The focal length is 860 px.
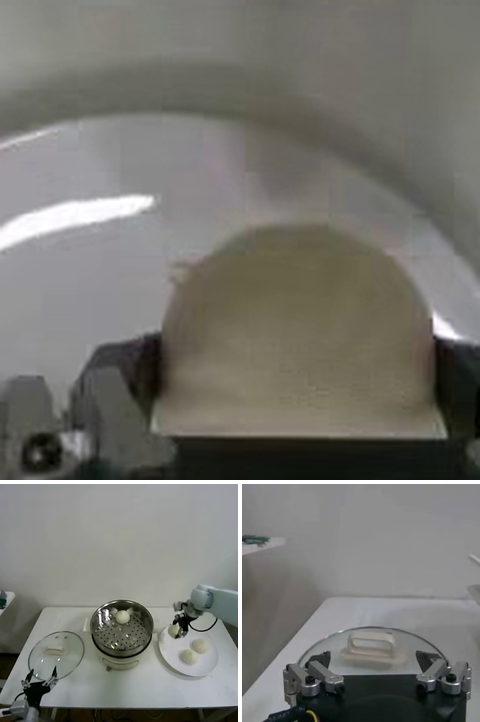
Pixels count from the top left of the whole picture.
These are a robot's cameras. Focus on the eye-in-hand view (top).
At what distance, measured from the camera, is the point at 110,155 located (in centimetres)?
31.5

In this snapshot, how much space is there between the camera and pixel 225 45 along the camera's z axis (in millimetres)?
347

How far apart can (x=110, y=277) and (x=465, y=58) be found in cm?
17.6

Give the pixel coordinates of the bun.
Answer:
(293, 324)

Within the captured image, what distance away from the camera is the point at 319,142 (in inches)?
13.97

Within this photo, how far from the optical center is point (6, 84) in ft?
1.099

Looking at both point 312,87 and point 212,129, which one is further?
point 312,87

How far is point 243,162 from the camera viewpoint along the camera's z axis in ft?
1.059

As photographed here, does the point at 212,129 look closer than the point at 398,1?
Yes

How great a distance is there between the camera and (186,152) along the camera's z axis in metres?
0.319

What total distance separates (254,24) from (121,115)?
0.076m

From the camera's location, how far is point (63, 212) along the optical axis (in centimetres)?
32.0

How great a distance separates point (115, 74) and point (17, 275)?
0.088 metres

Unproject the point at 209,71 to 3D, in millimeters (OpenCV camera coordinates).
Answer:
(-12, -69, 347)

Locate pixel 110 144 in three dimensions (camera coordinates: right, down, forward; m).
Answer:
(-0.047, -0.035, 0.314)

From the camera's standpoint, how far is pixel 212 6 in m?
0.345

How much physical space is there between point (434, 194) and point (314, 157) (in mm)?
67
